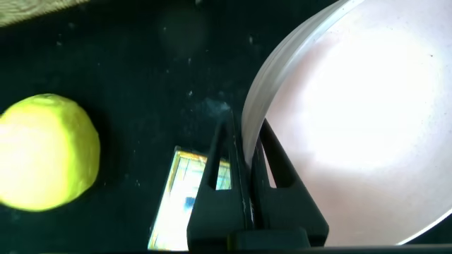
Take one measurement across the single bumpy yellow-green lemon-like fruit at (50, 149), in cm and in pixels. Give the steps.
True size ≈ 7.7 cm
Opposite edges: (50, 94), (50, 209)
Size in the image = 209 − 94 = 115 px
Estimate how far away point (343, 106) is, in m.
0.134
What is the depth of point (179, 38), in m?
0.191
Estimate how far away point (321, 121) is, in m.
0.136
